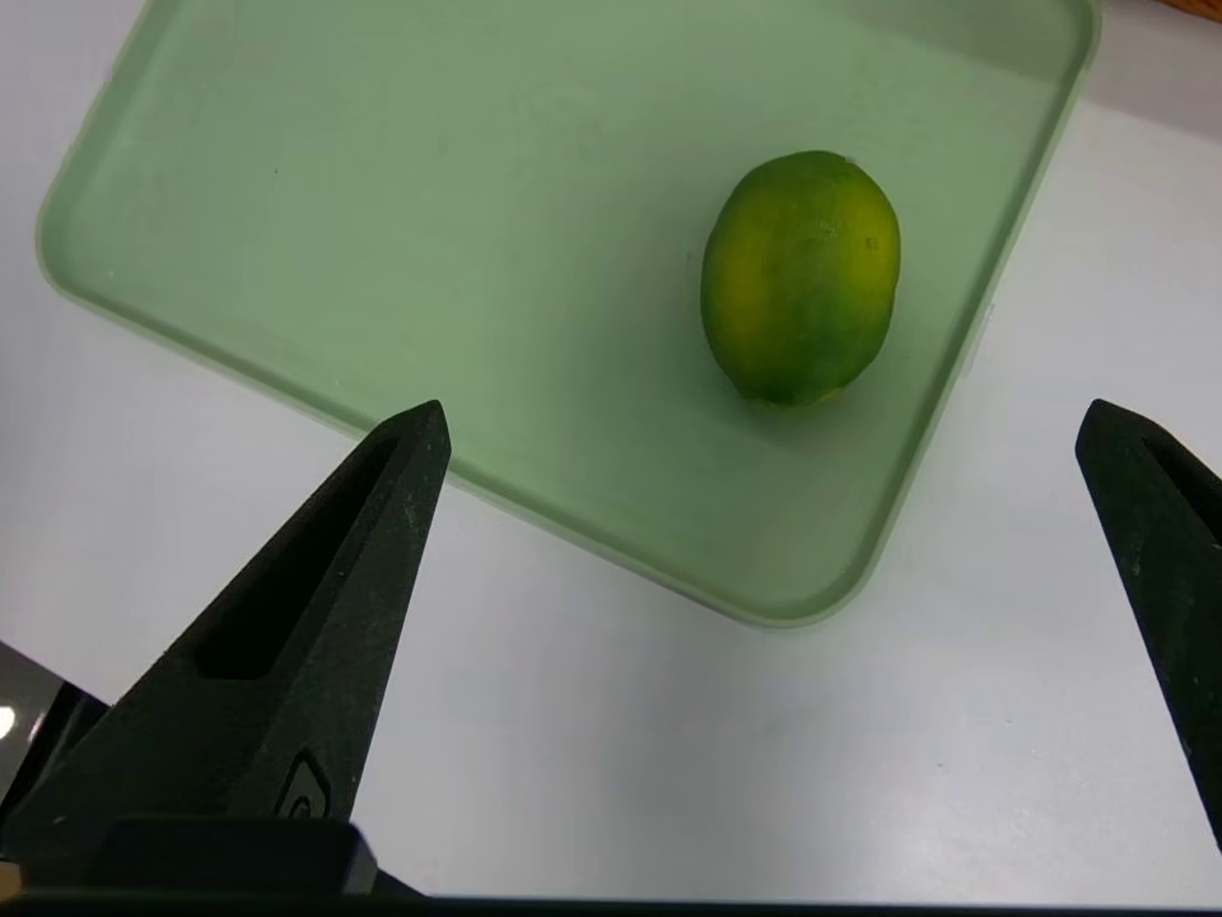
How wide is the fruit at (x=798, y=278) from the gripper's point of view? about 0.061 m
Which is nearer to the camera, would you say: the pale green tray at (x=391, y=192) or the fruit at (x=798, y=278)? the fruit
